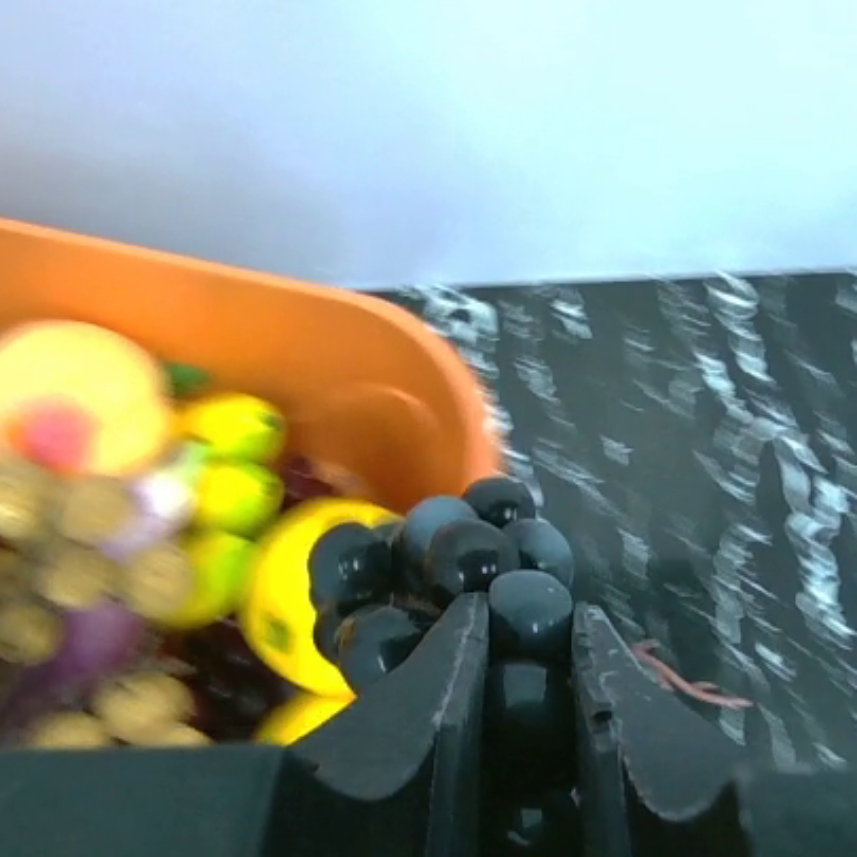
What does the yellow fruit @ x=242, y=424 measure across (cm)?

around 2.7 centimeters

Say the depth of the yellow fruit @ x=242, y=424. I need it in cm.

around 34.1 centimeters

